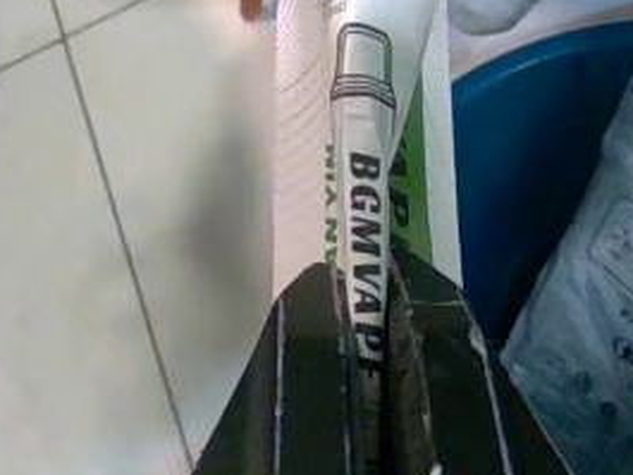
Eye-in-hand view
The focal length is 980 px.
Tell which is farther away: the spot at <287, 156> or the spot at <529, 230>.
The spot at <529, 230> is farther.

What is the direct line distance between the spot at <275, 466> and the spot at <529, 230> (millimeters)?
Around 519 mm.

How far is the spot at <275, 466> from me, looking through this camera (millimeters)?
Close to 71 mm.

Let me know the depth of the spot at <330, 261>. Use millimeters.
Depth: 91 mm.

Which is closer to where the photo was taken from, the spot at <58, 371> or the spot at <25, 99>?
The spot at <58, 371> sits closer.

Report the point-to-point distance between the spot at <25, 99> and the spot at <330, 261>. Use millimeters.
Around 932 mm, point to point.

